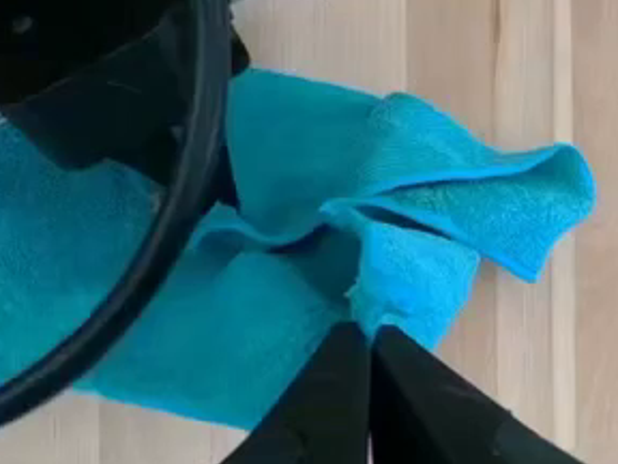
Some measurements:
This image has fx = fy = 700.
How much distance separates the camera from the spot at pixel 314,29?
A. 81mm
B. 41mm
C. 162mm
D. 324mm
D
How much distance separates the camera from the spot at pixel 59,76?
A. 103mm
B. 164mm
B
How much distance separates the camera from the spot at pixel 548,125?
A. 357mm
B. 173mm
A
How much distance separates the camera from the spot at pixel 320,61?
A. 47mm
B. 324mm
C. 89mm
D. 170mm
B
How much distance separates the camera from the spot at pixel 582,52?
A. 190mm
B. 99mm
C. 365mm
C
How much distance separates the camera from the spot at pixel 513,44?
A. 755mm
B. 165mm
C. 77mm
D. 353mm
D
the depth at the spot at pixel 342,110?
A. 1441mm
B. 310mm
C. 668mm
D. 3108mm
B
